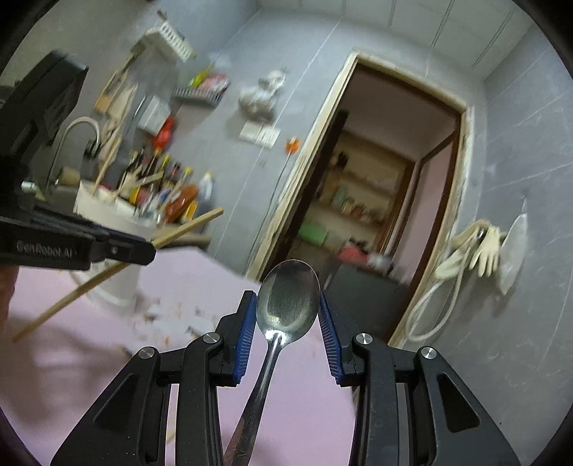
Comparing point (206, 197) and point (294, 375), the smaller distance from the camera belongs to point (294, 375).
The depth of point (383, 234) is 2012 millimetres.
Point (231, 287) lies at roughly 487 millimetres from the camera.
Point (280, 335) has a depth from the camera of 108 millimetres.
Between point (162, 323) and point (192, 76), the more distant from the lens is point (192, 76).
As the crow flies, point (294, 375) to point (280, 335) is 216 millimetres.
